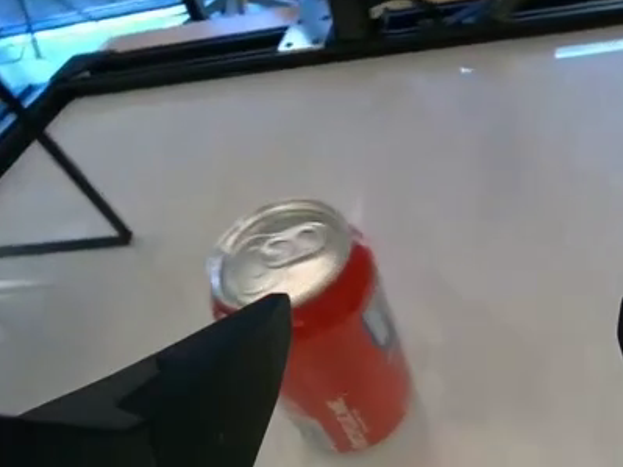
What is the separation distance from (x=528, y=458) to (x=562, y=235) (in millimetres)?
144

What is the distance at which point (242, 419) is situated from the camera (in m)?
0.087

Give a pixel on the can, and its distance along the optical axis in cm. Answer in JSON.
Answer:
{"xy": [311, 324], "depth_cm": 17.4}

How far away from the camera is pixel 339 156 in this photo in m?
0.425

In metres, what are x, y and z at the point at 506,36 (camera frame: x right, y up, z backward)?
(0.195, 0.198, -0.481)

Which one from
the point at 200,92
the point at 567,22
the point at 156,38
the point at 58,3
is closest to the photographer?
the point at 567,22

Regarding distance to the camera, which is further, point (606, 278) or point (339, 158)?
point (339, 158)

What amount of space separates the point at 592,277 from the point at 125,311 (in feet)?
1.015

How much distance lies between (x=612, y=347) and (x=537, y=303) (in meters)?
0.047

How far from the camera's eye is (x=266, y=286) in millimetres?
178

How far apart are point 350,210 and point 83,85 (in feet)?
1.389

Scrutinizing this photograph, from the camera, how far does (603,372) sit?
240mm

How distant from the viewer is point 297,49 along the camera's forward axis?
0.544 m

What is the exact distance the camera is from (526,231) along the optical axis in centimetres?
31.5

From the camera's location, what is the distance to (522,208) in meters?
0.329

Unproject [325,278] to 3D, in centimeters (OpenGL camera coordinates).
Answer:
(0.5, -1.6, -17.5)

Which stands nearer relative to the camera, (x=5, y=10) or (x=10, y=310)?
(x=10, y=310)

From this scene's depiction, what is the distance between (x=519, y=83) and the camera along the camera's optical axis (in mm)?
427
